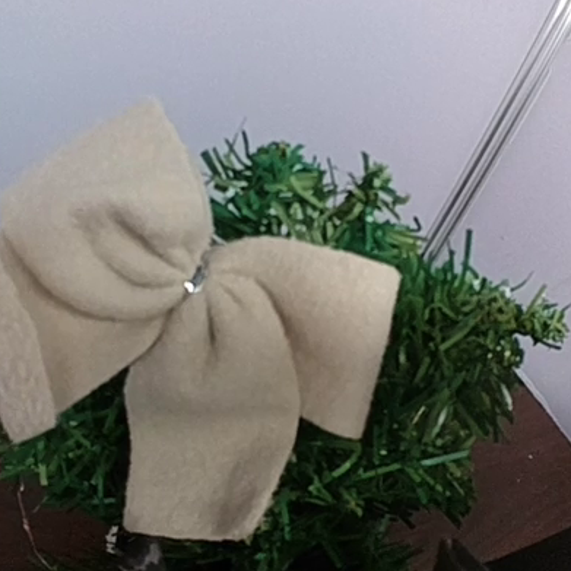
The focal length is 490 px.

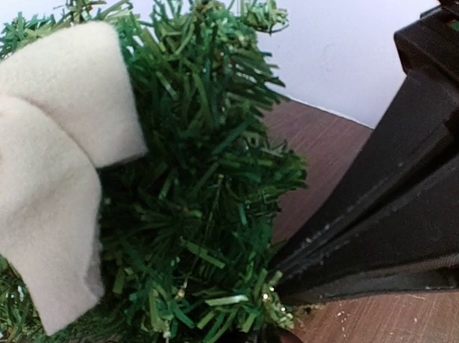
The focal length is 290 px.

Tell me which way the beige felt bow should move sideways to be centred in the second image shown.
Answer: right
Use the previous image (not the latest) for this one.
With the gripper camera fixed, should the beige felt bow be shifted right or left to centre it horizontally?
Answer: right
